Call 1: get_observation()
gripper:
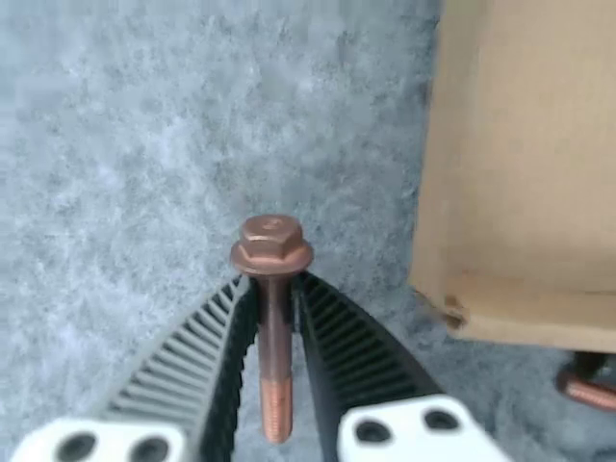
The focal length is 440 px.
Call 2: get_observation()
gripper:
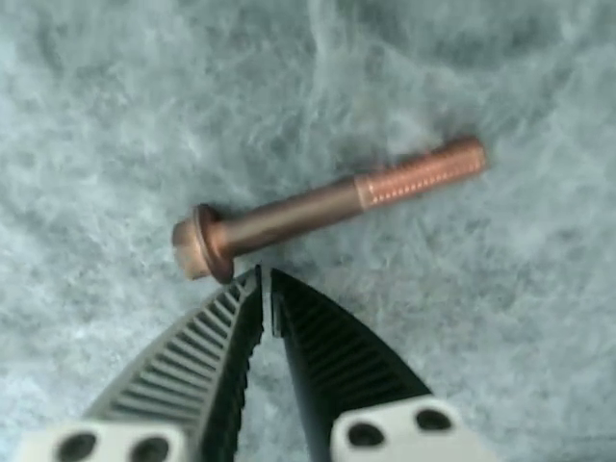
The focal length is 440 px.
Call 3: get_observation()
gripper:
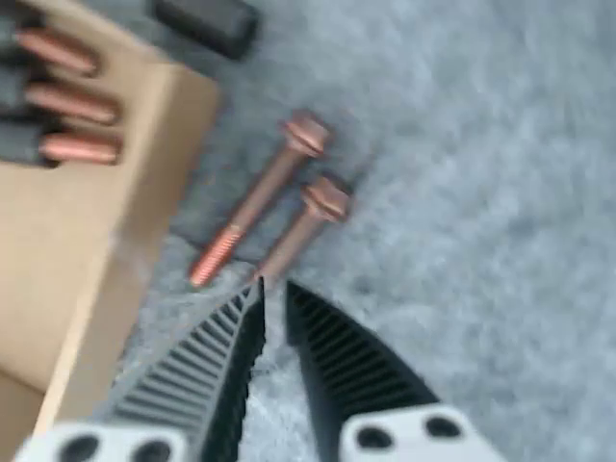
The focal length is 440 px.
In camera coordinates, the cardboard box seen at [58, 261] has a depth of 7.0 inches.
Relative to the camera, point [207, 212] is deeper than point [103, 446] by 4.0 inches.
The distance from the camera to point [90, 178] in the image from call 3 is 6.6 inches.
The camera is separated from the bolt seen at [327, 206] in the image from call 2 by 4.5 inches.
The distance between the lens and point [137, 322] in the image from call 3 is 7.1 inches.
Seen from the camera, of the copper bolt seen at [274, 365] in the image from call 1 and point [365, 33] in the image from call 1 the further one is point [365, 33] in the image from call 1.
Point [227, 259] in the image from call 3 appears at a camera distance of 6.6 inches.
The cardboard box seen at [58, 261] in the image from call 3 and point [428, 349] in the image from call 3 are 5.9 inches apart.
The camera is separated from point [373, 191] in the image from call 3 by 6.3 inches.
